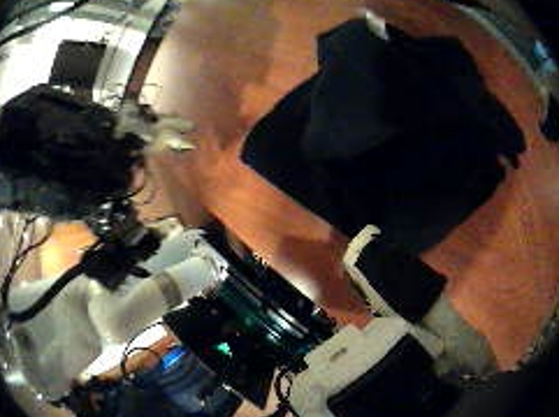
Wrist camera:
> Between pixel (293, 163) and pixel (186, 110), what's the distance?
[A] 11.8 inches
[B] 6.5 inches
A
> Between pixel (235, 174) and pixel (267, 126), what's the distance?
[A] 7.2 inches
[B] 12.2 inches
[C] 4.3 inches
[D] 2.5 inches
C
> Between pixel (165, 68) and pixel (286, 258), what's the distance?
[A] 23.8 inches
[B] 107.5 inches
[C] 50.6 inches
A
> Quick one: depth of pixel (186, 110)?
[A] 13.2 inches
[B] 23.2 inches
A
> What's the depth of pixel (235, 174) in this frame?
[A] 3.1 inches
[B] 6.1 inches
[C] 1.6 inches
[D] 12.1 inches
D
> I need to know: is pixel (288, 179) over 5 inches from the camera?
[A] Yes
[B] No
A
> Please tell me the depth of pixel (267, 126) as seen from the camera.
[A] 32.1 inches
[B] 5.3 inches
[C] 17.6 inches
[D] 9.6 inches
D
